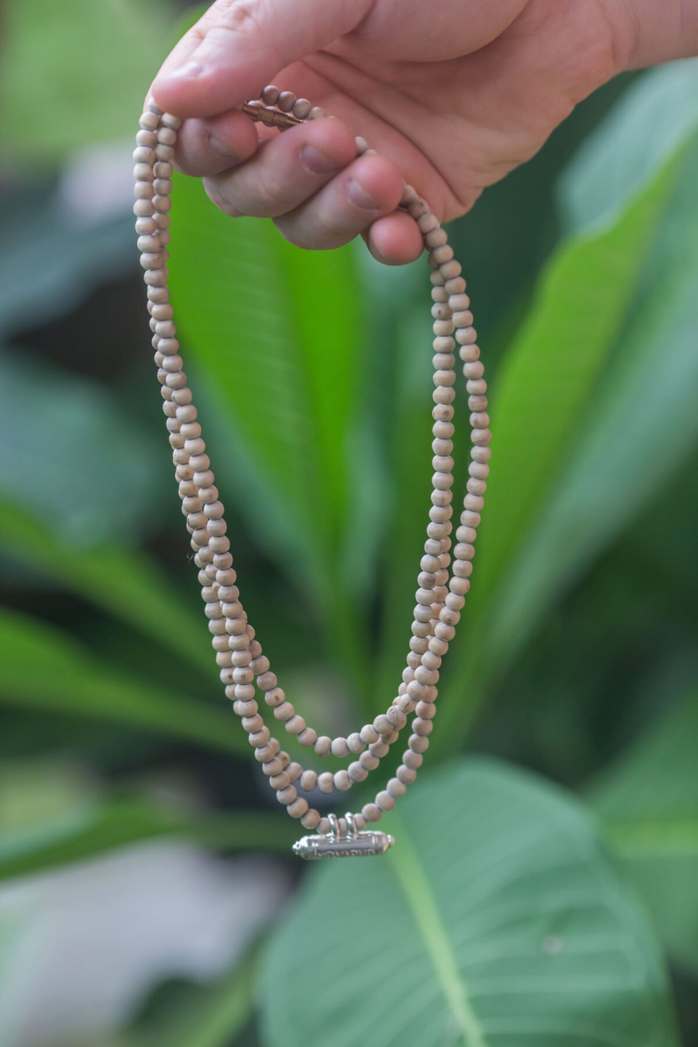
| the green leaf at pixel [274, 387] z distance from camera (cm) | 65.2 |
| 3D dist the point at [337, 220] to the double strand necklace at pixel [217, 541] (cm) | 9.9 |
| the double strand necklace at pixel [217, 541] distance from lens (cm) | 42.0 |
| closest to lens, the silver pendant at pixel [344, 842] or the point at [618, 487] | silver pendant at pixel [344, 842] |
